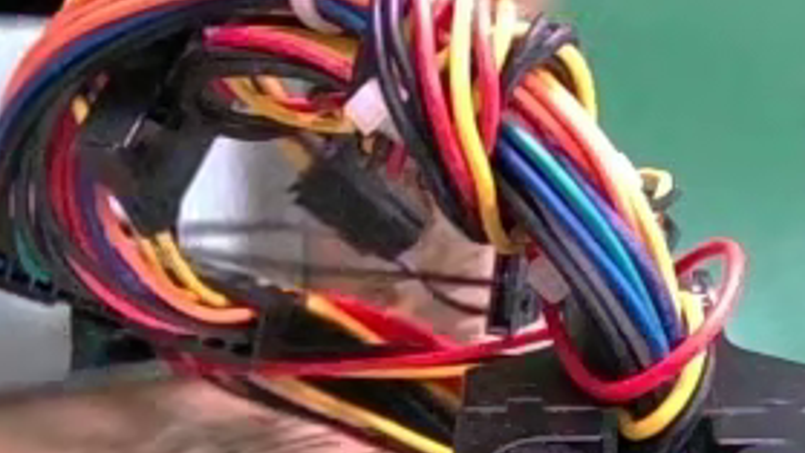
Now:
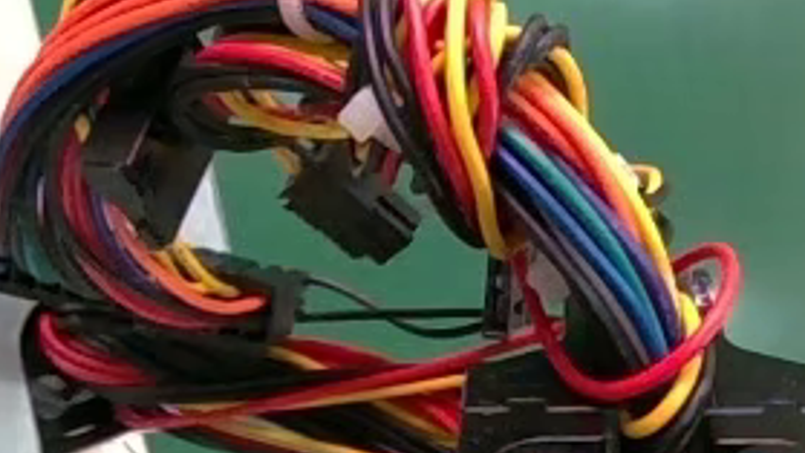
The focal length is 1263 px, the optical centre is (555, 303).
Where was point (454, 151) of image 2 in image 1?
moved
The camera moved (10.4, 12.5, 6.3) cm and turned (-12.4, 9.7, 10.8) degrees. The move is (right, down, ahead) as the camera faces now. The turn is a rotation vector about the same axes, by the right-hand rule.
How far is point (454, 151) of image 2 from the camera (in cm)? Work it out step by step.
Match in image 1: it moved, so can't triangulate
Estimated depth ~ 12.4 cm
